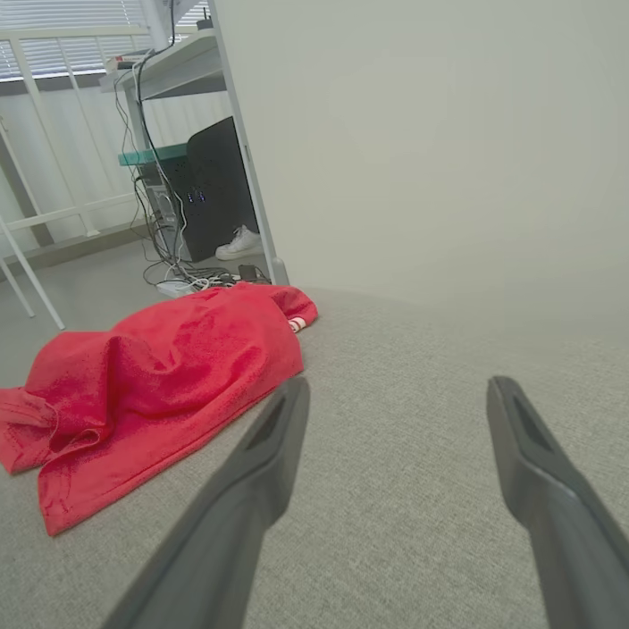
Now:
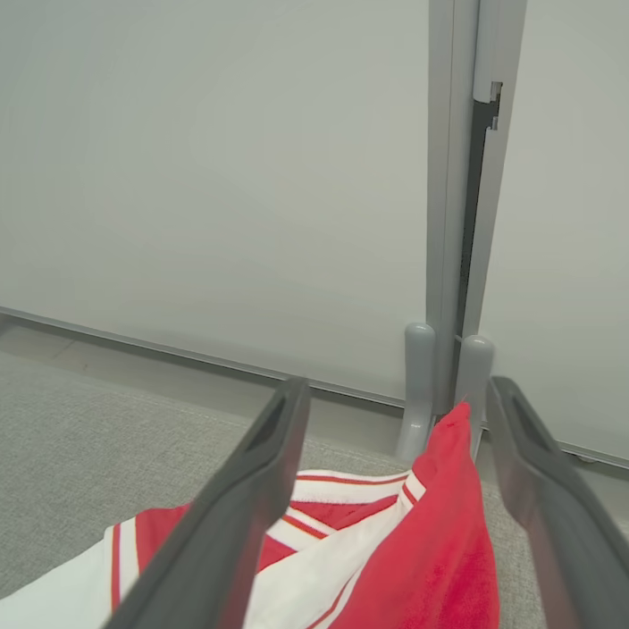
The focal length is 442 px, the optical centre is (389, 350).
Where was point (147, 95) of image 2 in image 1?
[524, 148]
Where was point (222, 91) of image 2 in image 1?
[594, 140]
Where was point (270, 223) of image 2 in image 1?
[596, 247]
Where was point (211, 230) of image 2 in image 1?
[534, 255]
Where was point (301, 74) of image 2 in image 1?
out of view
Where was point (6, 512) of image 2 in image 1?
[505, 350]
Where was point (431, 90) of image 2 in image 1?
out of view
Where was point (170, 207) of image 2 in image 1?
[502, 237]
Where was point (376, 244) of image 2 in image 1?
out of view
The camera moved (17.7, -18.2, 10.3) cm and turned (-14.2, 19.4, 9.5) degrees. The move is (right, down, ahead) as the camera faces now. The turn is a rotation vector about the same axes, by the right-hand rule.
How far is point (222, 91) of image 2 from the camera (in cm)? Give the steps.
Match in image 1: (594, 140)
Lens distortion: small
Corrected for the turn = (594, 140) rotated by (14.2, -19.4, -9.5) degrees = (402, -11)
Disparity in x = 402 − 222 = 180 px
Pixels from centre = 402 − 389 = 13 px
Depth = (focal length × move right − pixels from centre × move ahead) / disparity = (442 × 17.7 − 13 × 10.3) / 180 = (7823.4 − 133.9) / 180 = 7689.5 / 180 = 42.7 cm
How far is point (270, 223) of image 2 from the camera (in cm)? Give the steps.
Match in image 1: (596, 247)
Lens distortion: small
Corrected for the turn = (596, 247) rotated by (14.2, -19.4, -9.5) degrees = (416, 115)
Disparity in x = 416 − 270 = 146 px
Pixels from centre = 416 − 389 = 27 px
Depth = (focal length × move right − pixels from centre × move ahead) / disparity = (442 × 17.7 − 27 × 10.3) / 146 = (7823.4 − 278.1) / 146 = 7545.3 / 146 = 51.7 cm
